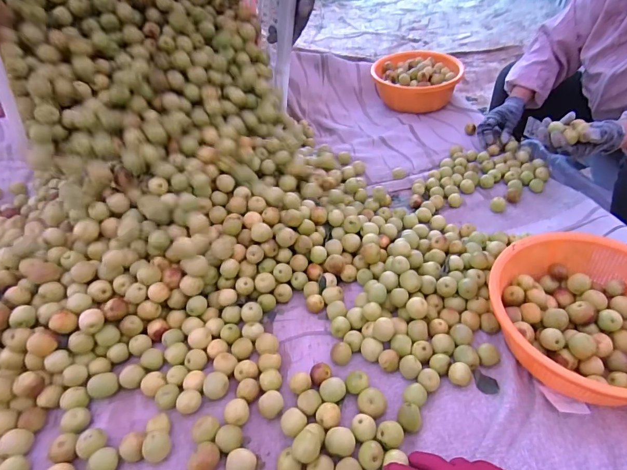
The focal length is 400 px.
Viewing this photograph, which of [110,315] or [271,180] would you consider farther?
[271,180]

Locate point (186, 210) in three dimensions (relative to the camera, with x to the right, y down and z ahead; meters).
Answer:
(-0.202, -0.040, 0.666)

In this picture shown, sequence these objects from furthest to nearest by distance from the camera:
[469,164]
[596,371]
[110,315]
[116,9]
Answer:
[469,164] > [116,9] > [110,315] > [596,371]

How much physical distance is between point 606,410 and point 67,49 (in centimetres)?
97.8

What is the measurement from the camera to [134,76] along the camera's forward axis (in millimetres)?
715

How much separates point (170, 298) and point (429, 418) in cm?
40.3

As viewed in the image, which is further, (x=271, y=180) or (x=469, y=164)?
(x=469, y=164)

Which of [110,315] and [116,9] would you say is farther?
[116,9]

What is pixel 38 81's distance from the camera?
66.7cm

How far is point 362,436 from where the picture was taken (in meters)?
0.454

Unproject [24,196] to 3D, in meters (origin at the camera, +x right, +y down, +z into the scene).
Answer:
(-0.595, -0.080, 0.896)

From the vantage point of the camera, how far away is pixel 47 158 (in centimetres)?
68.0

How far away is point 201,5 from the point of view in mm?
830

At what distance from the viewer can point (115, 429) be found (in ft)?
1.664

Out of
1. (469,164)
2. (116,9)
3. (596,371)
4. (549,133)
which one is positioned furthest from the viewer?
(469,164)

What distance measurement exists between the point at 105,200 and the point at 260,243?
25.9 centimetres

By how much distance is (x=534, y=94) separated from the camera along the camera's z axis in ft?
3.121

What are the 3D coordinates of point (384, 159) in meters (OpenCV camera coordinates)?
(0.175, -0.183, 0.953)

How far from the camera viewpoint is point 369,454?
435mm

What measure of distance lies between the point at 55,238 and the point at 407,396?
576mm

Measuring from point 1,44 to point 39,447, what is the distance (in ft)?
1.980

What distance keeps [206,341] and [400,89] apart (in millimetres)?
881

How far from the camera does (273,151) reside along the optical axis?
0.795 meters
